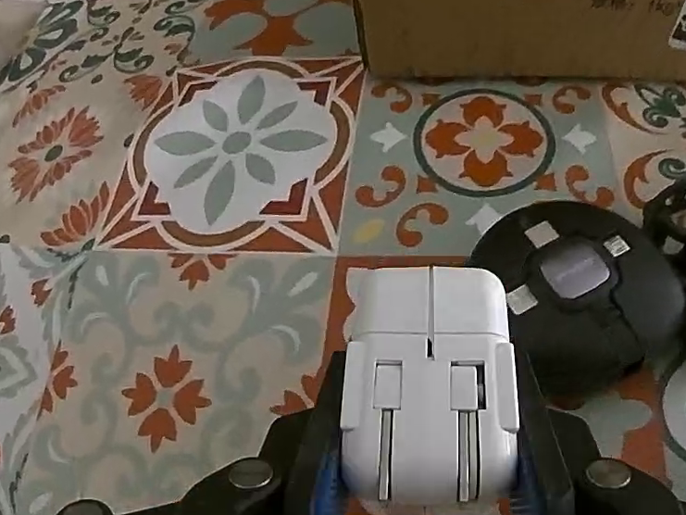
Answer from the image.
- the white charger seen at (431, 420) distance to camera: 8.8 cm
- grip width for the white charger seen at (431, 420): 2.9 cm
